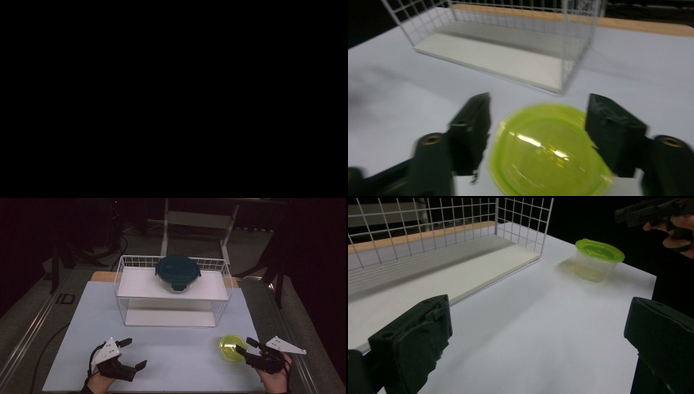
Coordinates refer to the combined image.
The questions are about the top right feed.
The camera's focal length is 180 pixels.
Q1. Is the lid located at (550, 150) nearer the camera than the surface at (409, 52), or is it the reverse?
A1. Pretty sure it's the lid located at (550, 150).

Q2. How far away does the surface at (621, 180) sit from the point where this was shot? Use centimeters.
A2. About 18.8 cm from the camera.

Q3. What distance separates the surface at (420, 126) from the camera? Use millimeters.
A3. I'd estimate 277 mm.

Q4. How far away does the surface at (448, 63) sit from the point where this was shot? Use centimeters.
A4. Maybe 39.4 cm.

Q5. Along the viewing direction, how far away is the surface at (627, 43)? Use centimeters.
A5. Somewhere near 35.0 cm.

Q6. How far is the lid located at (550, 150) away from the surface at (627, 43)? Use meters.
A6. Straight line: 0.307 m.

